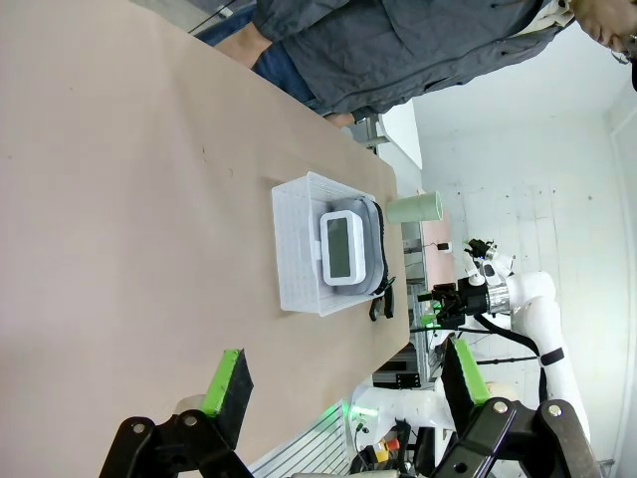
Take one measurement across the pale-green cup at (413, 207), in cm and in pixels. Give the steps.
Actual span ≈ 7.6 cm
Opposite edges: (412, 196), (415, 222)
Span in the image = √((415 − 412)² + (222 − 196)²) = 26 px
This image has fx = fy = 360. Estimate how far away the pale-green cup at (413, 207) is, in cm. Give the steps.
Distance from the camera = focal length × actual span / span in the image = 360 × 7.6 / 26 = 105.2 cm
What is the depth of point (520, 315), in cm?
73.9
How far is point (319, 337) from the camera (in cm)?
64.8
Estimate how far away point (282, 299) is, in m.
0.55
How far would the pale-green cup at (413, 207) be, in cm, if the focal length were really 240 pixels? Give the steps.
Distance from the camera = focal length × actual span / span in the image = 240 × 7.6 / 26 = 70.2 cm
